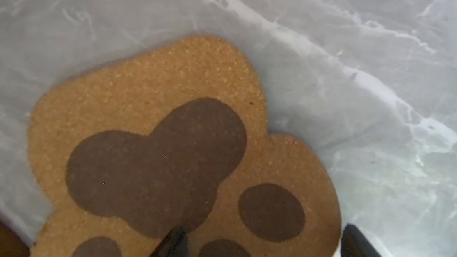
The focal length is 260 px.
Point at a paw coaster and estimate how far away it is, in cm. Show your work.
Pixel: (150, 105)
Edge pixels: (37, 182), (332, 182)
Size in pixels = 332 - 37 = 295 px
Actual size ≈ 11.0 cm
Distance from the camera = focal length × actual size / size in pixels = 260 × 11.0 / 295 = 9.7 cm
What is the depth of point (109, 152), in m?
0.098
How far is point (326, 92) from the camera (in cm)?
10.1
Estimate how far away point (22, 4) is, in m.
0.101
